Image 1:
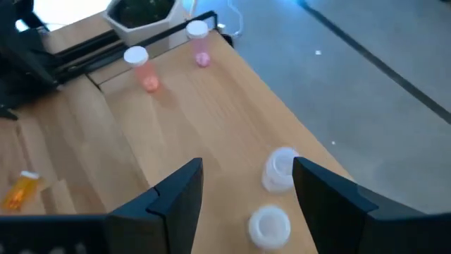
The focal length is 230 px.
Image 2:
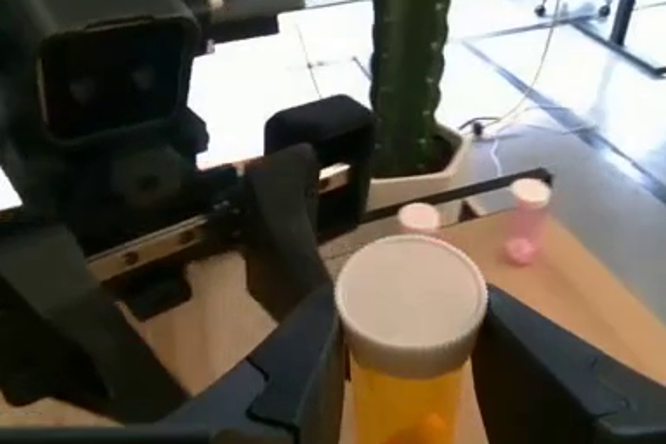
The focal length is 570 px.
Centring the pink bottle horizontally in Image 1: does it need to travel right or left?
right
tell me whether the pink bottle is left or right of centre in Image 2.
right
